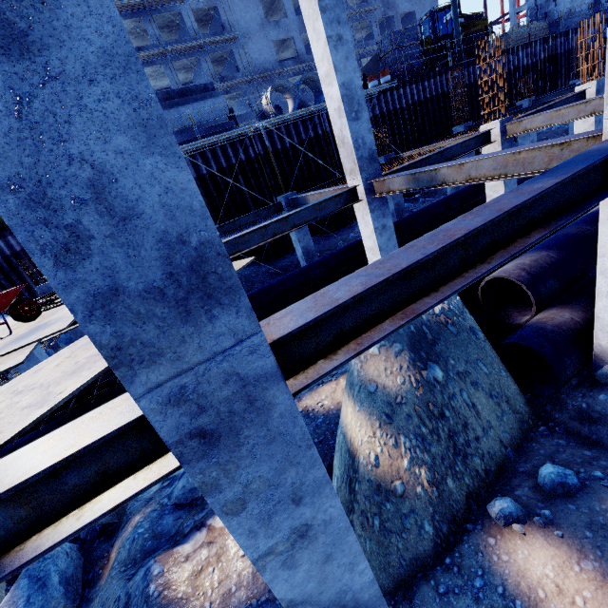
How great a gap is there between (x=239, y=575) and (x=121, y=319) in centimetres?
478

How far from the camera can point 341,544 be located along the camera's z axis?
204 cm

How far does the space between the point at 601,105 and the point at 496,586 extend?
31.9 ft

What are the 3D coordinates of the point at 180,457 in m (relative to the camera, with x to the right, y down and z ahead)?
(-0.57, 0.71, 1.40)

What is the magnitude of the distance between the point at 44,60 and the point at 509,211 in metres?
2.63

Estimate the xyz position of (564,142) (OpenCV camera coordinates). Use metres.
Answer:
(3.34, -2.06, 3.90)

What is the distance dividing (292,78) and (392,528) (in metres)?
48.2

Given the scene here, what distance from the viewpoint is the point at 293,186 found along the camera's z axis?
53.0 feet

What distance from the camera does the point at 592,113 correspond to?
7184 mm

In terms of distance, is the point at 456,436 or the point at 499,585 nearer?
the point at 499,585

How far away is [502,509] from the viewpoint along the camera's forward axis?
3459 millimetres

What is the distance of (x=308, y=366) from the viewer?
1.93m

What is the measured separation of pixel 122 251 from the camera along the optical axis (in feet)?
3.69

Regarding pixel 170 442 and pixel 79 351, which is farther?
pixel 79 351

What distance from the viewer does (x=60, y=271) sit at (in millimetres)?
1058

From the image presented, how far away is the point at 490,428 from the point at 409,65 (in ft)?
71.7

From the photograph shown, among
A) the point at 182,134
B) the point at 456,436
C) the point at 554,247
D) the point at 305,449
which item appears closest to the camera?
the point at 305,449

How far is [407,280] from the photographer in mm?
2133

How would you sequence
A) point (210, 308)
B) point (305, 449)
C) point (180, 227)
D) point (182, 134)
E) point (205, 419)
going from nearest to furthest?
point (180, 227), point (210, 308), point (205, 419), point (305, 449), point (182, 134)

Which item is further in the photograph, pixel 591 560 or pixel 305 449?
pixel 591 560

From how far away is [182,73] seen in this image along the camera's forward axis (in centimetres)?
3669

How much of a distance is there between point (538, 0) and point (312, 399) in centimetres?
3578

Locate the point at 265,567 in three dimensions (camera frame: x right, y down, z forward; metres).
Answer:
(-0.23, 1.55, 1.79)
